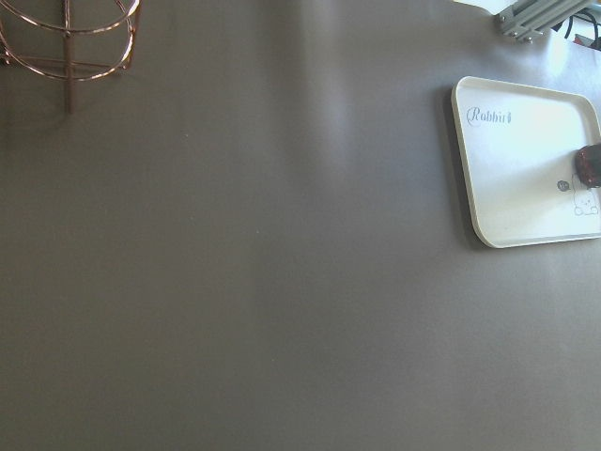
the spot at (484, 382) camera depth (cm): 49.2
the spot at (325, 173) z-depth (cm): 45.0
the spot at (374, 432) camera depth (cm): 42.0
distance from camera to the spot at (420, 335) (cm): 46.5
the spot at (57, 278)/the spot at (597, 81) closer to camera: spot at (57, 278)
